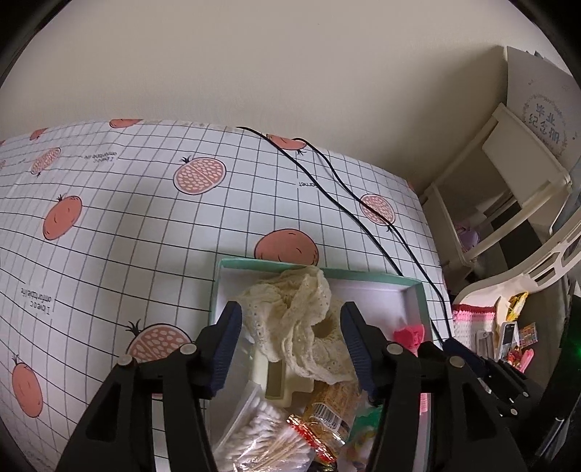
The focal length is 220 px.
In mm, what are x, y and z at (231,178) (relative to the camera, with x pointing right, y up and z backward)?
(-72, 88, -262)

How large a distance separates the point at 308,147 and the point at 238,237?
21.3cm

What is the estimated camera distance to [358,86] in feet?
0.915

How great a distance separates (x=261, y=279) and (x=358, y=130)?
0.327m

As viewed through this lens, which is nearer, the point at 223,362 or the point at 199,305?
the point at 223,362

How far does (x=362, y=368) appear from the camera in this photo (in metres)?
0.076

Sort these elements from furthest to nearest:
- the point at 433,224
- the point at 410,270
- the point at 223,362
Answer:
the point at 433,224 > the point at 410,270 > the point at 223,362

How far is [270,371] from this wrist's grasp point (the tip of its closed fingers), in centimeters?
5.7

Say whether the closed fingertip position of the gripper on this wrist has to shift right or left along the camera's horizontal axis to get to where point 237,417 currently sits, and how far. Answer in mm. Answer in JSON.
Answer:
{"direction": "left", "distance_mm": 32}

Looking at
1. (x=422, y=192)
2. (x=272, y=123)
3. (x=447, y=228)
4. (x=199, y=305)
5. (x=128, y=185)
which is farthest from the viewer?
(x=422, y=192)

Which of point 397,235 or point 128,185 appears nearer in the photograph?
point 128,185

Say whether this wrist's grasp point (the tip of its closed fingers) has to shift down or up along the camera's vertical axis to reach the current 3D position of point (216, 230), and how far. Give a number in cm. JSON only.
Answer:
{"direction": "up", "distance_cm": 5.5}

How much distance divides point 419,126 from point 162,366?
485 millimetres

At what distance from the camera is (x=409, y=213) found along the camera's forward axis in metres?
0.347

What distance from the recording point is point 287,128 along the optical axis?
35.5cm

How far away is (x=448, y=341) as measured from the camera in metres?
0.162

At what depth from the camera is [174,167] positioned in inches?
9.64

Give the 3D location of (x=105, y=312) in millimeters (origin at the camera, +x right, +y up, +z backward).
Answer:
(-168, -57, -146)

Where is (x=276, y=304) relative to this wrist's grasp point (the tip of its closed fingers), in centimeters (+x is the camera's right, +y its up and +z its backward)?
(-0.9, -0.4, -2.5)

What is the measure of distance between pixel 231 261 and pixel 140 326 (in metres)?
0.103

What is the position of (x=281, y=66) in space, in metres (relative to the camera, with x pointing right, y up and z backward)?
(-0.011, 0.279, -0.257)

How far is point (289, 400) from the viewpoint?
0.141m

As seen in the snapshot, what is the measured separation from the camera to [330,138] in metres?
0.373

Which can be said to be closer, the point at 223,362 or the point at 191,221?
the point at 223,362

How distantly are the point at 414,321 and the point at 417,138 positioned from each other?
0.349 metres

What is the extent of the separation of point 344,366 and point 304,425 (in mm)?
53

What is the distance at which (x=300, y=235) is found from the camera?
0.828ft
